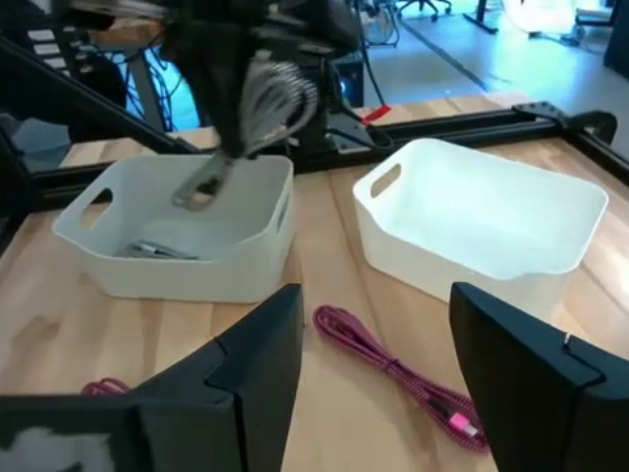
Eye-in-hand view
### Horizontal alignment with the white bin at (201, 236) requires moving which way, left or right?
left

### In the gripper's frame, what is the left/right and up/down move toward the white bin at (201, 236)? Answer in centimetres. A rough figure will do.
17 left and 11 down

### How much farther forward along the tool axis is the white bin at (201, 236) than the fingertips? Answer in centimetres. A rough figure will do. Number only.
33

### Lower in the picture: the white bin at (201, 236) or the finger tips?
the finger tips

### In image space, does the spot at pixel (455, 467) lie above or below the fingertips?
below

